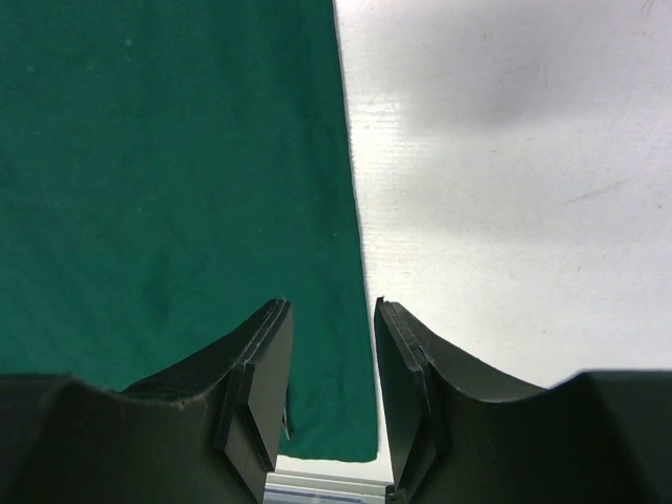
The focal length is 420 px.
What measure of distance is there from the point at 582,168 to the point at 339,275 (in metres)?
0.138

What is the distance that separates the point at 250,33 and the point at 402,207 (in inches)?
4.28

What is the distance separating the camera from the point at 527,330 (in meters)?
0.264

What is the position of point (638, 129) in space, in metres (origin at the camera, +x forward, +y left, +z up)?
(0.177, -0.132, 0.052)

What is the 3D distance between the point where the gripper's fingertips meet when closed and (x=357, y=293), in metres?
0.112

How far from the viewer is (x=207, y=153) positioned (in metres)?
0.209

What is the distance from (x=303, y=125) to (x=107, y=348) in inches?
10.32

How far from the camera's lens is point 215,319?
293 mm

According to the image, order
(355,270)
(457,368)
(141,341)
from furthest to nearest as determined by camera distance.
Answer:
(141,341) → (355,270) → (457,368)

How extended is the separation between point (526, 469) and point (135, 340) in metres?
0.335

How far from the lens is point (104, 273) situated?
0.910ft

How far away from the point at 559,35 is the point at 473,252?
0.366 ft

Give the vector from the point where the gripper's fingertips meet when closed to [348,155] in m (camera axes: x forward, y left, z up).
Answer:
(0.052, -0.010, 0.065)

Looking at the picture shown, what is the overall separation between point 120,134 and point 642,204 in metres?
0.261

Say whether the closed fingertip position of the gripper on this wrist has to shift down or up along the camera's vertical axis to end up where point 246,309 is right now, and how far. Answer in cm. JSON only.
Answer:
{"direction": "down", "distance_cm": 2.1}

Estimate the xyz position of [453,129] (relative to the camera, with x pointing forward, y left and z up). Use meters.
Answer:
(0.188, -0.054, 0.055)

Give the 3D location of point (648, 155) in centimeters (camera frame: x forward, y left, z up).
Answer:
(18.4, -14.1, 4.3)

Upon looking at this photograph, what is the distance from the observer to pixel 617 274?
227mm

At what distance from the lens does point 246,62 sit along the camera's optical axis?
17.8cm

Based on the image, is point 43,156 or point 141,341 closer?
point 43,156

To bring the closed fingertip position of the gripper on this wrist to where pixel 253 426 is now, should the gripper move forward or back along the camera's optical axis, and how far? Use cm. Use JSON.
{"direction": "back", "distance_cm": 5.5}

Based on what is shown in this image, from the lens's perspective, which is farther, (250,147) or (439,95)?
(250,147)

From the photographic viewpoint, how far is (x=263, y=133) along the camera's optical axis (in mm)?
199

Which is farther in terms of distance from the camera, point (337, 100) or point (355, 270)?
point (355, 270)

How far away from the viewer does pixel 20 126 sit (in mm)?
214

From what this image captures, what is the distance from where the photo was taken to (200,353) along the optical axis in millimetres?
94

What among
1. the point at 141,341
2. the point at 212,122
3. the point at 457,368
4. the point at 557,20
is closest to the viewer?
the point at 457,368
